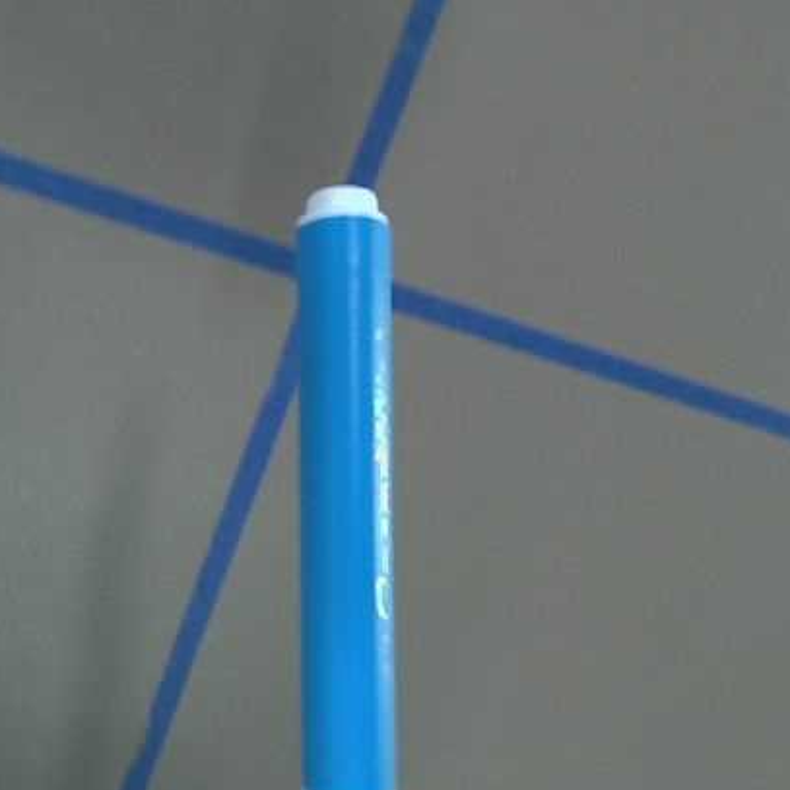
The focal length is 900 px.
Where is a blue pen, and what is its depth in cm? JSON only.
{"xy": [348, 530], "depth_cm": 13.1}
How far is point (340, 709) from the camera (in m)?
0.13
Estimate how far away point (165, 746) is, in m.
0.35
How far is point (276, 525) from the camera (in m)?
0.33
